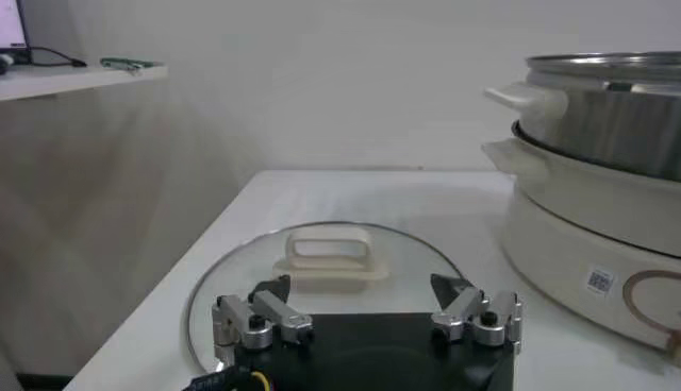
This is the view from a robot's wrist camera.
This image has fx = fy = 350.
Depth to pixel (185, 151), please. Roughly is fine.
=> Maybe 73cm.
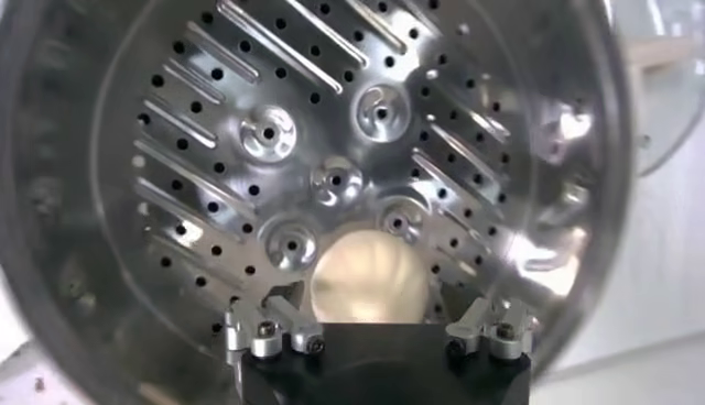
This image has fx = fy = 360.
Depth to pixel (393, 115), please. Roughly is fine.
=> Maybe 23cm.
